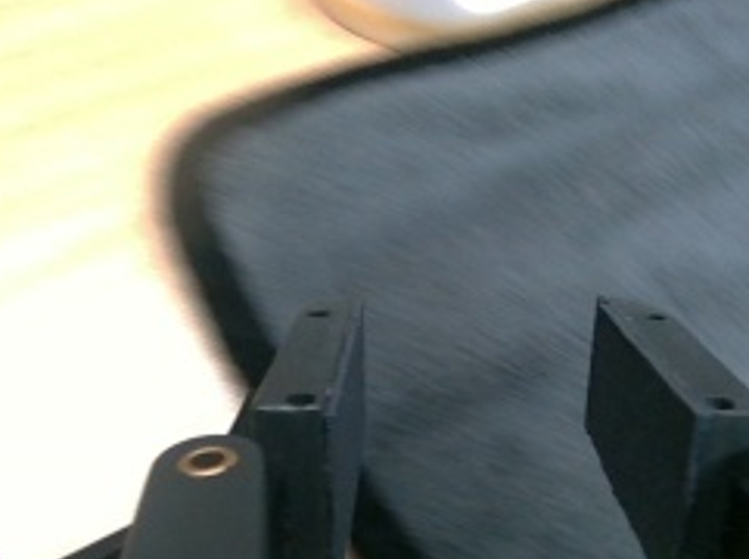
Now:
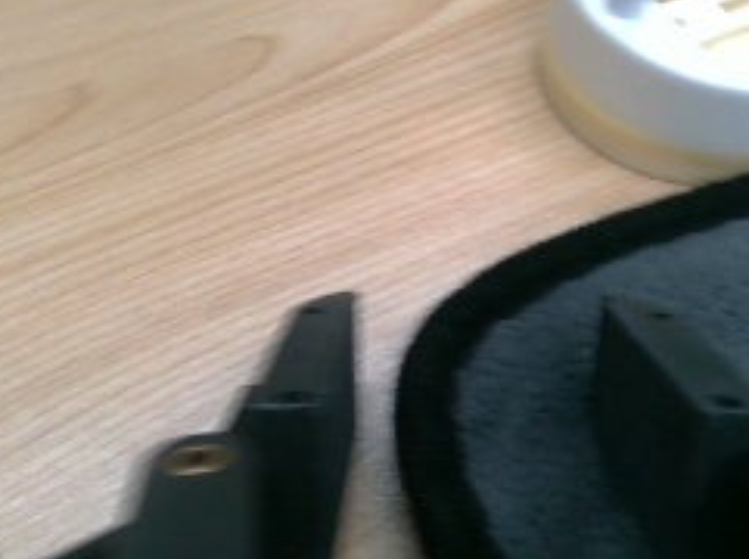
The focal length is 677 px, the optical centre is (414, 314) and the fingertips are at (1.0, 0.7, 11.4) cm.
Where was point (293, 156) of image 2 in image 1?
[91, 25]
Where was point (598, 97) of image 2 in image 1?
out of view
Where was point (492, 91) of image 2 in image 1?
out of view
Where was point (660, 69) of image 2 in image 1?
out of view
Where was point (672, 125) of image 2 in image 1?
[390, 0]
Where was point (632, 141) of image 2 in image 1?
[367, 15]
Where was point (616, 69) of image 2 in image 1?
out of view
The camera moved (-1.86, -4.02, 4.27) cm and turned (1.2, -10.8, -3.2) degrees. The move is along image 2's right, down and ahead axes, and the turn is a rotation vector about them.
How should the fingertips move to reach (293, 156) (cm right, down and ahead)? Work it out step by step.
In image 1: (91, 25)
Lens distortion: small
Without the rotation = (91, 25) rotated by (-1.2, 10.8, 3.2) degrees = (253, 47)
Parallax in y = 47 - 156 = -109 px
Pixels from centre = 47 - 314 = -267 px
Depth = (focal length * move down - pixels from centre * move ahead) / parallax = (677 * (-4.02) - (-267) * 4.27) / (-109) = (-2721.54 - (-1140.09)) / (-109) = -1581.45 / (-109) = 14.5 cm
Right of the camera = (x - centre x) * depth / focal length = (293 - 414) * 14.5 / 677 = -2.6 cm
Down from the camera = (y - centre y) * depth / focal length = (156 - 314) * 14.5 / 677 = -3.4 cm
Offset = (right, down, depth) - fingertips = (-2.6, -3.4, 14.5) - (1.0, 0.7, 11.4) = (-3.6, -4.1, 3.1) cm
Between the fingers? no
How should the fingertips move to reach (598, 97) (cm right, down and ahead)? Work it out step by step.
In image 1: out of view, so can't triangulate
Estimated depth ~ 13.4 cm
Right of the camera = (x - centre x) * depth / focal length = (598 - 414) * 13.4 / 677 = 3.6 cm
Down from the camera = (y - centre y) * depth / focal length = (97 - 314) * 13.4 / 677 = -4.3 cm
Offset = (right, down, depth) - fingertips = (3.6, -4.3, 13.4) - (1.0, 0.7, 11.4) = (2.6, -5.0, 2.0) cm
Between the fingers? no
